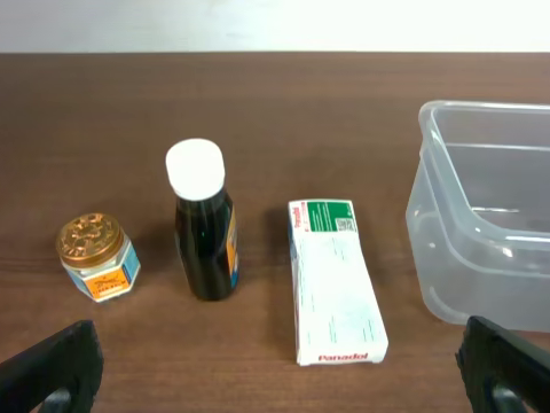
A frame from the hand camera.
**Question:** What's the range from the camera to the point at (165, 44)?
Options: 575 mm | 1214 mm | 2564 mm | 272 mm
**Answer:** 575 mm

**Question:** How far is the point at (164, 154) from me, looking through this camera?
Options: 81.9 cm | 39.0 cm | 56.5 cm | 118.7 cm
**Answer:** 39.0 cm

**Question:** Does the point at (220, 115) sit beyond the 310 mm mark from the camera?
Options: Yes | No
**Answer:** Yes

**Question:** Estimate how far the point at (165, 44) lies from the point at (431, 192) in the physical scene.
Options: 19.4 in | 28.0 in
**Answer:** 19.4 in

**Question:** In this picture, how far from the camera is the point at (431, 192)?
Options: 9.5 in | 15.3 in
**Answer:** 9.5 in

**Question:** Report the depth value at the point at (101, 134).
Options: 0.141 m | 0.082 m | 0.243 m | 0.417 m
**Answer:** 0.417 m

